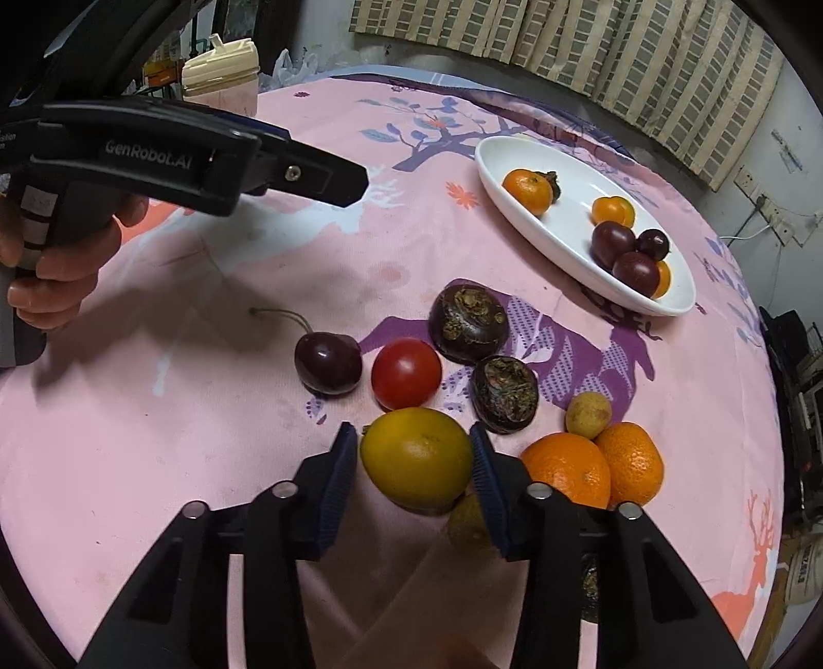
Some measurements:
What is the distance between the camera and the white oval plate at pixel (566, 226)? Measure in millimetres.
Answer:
248 millimetres
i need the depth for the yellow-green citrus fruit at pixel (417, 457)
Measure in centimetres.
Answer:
10.1 centimetres
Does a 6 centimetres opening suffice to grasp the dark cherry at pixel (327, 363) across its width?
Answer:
Yes
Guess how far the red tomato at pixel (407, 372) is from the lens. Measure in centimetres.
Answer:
12.4 centimetres
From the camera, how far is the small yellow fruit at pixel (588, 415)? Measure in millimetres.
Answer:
134 millimetres
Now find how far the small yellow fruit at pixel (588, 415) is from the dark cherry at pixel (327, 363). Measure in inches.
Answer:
4.8 inches
